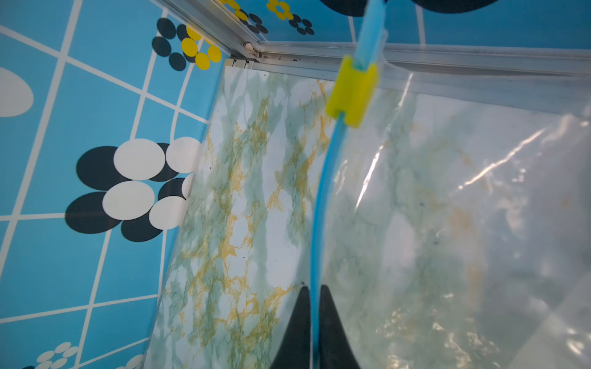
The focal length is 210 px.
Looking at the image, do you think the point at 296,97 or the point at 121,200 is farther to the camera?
the point at 121,200

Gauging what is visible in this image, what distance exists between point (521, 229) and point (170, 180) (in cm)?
40.5

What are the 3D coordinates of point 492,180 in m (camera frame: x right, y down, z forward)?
(0.114, 0.000, 0.127)

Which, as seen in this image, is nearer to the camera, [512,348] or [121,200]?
[512,348]

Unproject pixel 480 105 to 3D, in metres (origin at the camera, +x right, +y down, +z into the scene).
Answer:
(0.113, -0.046, 0.135)

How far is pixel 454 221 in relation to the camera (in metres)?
0.135

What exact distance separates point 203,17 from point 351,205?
315 millimetres

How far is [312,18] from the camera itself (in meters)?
0.225

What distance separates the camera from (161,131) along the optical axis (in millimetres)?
303

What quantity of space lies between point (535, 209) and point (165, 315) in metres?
0.419

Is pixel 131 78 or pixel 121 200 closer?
pixel 131 78

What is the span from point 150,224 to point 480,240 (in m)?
0.411

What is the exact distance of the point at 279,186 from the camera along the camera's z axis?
21.6cm

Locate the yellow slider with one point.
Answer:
[351,93]

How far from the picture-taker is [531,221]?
11.7 centimetres

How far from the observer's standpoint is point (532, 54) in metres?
0.133

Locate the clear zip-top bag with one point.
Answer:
[448, 207]

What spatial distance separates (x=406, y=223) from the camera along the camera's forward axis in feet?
0.492

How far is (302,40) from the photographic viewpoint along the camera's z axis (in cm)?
25.7
